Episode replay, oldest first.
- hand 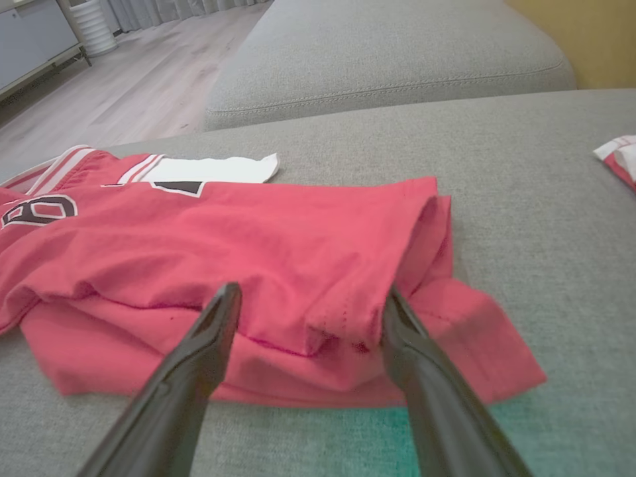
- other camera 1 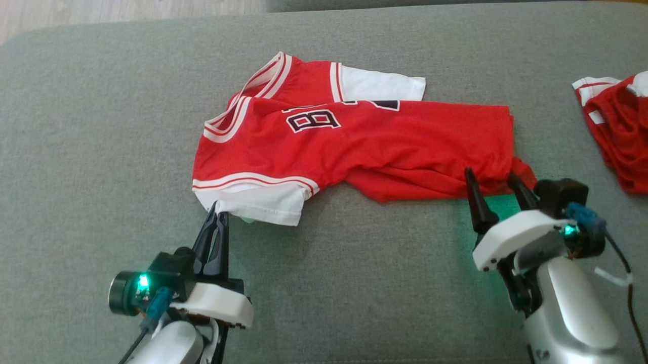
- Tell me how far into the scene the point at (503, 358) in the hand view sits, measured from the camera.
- About 4.2 in
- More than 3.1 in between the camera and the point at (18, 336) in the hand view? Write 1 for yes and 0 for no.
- 1
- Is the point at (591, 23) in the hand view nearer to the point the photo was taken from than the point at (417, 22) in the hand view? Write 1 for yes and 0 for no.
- 1
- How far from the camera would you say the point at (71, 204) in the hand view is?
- About 8.3 in
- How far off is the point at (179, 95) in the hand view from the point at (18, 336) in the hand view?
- About 66.9 in
